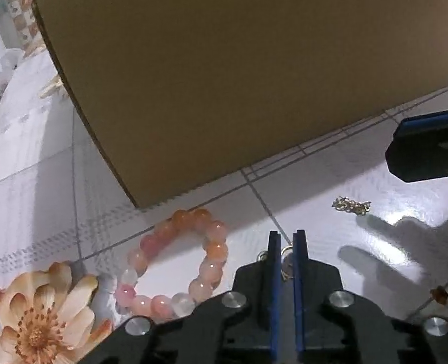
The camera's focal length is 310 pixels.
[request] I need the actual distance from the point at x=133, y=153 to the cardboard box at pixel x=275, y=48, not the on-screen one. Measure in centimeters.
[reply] 7.5 centimeters
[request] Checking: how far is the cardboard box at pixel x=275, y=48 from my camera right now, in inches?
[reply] 4.5 inches
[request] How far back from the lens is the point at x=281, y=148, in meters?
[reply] 0.163 meters
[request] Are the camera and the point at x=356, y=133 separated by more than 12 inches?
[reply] No
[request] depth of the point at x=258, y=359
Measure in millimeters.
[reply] 70 millimeters
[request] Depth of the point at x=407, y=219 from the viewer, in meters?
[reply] 0.125 meters
